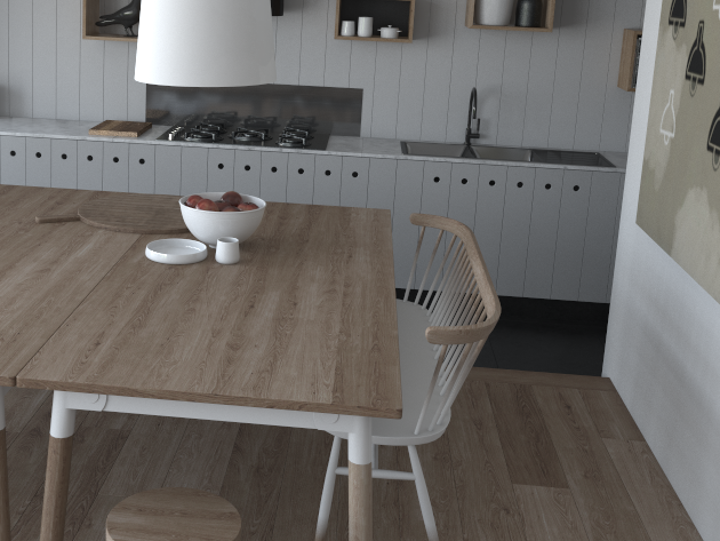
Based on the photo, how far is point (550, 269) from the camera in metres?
5.83

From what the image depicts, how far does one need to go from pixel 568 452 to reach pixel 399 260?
2058 mm

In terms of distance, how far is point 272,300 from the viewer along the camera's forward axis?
3108 millimetres

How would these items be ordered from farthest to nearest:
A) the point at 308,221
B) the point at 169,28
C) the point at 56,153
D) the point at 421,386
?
the point at 56,153
the point at 308,221
the point at 421,386
the point at 169,28

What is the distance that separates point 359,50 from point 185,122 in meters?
1.17

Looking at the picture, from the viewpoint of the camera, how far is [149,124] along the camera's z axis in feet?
19.8

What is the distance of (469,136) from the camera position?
6.12 m

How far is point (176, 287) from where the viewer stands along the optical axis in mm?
3158

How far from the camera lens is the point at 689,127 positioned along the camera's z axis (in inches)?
141

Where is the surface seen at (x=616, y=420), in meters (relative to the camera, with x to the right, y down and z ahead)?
(1.04, 0.60, 4.31)

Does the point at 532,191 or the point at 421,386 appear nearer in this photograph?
the point at 421,386

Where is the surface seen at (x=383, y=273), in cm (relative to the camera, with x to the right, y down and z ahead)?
(8, 1, 345)

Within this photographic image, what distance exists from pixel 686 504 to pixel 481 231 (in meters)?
2.39

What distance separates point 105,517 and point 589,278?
340 centimetres

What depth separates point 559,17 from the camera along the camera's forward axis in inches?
235

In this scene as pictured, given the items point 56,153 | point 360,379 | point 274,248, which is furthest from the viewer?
point 56,153

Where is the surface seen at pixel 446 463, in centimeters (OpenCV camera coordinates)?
(31, 70, 382)

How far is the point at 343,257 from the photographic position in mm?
3608

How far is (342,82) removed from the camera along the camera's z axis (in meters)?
6.10

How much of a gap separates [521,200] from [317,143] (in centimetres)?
120

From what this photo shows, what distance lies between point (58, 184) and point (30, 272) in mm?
2669

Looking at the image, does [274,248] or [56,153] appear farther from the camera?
[56,153]

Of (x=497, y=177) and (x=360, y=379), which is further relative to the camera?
(x=497, y=177)
